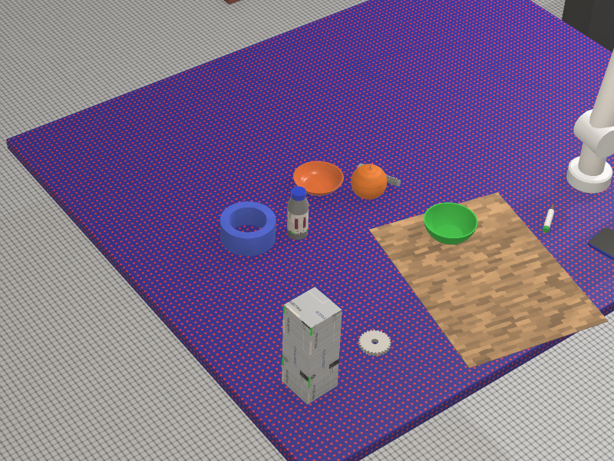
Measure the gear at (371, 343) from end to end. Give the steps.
Physical size ≈ 5.9 cm
Edge pixels: (358, 343), (390, 343)
Size in pixels = 390 - 358 = 32 px
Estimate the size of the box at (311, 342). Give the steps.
Physical size ≈ 21.5 cm
Edge pixels: (309, 403), (313, 287)
Size in pixels = √((313 - 309)² + (403 - 287)²) = 116 px
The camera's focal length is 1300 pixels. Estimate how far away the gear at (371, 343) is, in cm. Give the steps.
Distance from the camera = focal length × physical size / size in pixels = 1300 × 5.9 / 32 = 239.7 cm
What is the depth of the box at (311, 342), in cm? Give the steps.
Distance from the camera = focal length × physical size / size in pixels = 1300 × 21.5 / 116 = 240.9 cm
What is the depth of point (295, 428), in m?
2.266
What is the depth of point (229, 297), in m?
2.501
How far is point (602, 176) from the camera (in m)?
2.752
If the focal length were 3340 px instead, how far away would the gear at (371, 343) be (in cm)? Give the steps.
Distance from the camera = focal length × physical size / size in pixels = 3340 × 5.9 / 32 = 615.8 cm
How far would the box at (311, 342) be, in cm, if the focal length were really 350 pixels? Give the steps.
Distance from the camera = focal length × physical size / size in pixels = 350 × 21.5 / 116 = 64.9 cm
